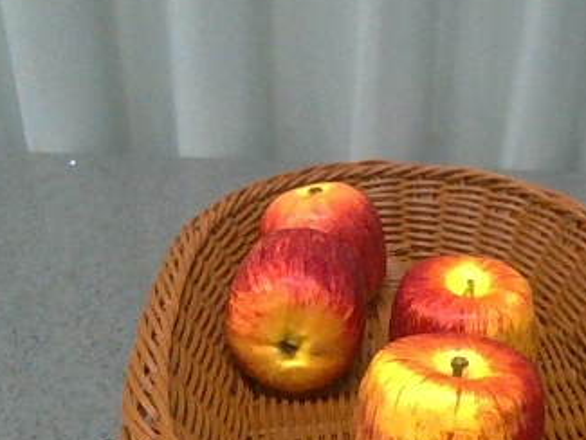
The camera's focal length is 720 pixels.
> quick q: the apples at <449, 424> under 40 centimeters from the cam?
Yes.
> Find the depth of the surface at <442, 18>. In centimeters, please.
Measured from the camera, the surface at <442, 18> is 64.5 centimeters away.
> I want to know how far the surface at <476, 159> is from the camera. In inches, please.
Along the camera's viewing axis, the surface at <476, 159> is 27.1 inches out.
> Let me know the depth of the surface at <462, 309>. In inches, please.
The surface at <462, 309> is at a depth of 11.6 inches.
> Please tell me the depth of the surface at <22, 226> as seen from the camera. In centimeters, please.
The range from the camera to the surface at <22, 226> is 54.3 centimeters.
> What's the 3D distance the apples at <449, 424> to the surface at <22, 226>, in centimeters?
Measured in 3D, the distance from the apples at <449, 424> to the surface at <22, 226> is 41.1 centimeters.
